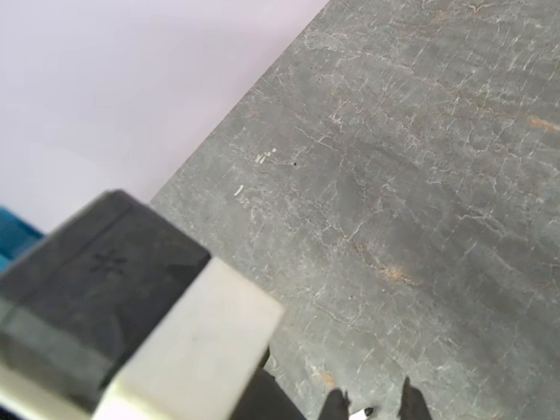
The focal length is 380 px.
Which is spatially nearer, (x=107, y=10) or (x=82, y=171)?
(x=107, y=10)

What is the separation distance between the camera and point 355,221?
363 mm

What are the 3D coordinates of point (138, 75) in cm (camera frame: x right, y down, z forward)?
(-19.3, -18.3, 60.2)

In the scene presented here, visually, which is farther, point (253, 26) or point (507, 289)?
point (253, 26)

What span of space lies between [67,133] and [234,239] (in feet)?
1.032

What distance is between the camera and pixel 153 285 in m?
0.081

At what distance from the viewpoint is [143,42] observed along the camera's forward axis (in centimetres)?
57.9

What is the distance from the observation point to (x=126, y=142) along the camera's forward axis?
2.150ft

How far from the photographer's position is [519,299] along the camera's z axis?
0.231m

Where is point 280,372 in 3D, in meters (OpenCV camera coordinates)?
(0.005, 0.138, 0.358)

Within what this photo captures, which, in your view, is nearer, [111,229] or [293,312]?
[111,229]

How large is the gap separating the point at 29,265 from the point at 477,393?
0.254 meters

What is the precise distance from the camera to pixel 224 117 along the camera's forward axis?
63.8 centimetres

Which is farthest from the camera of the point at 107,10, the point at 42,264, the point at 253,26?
the point at 253,26

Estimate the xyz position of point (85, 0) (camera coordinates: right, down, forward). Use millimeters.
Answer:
(-234, -249, 541)

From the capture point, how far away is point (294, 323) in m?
0.368

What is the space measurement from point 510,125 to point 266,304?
29.1 centimetres

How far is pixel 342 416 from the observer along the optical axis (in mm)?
80

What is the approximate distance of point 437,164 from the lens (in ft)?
1.050

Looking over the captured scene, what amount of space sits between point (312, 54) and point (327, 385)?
41.0 cm

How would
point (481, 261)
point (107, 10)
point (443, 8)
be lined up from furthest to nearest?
1. point (107, 10)
2. point (443, 8)
3. point (481, 261)

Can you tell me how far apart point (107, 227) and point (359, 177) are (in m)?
0.322

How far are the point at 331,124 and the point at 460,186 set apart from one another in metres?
0.192
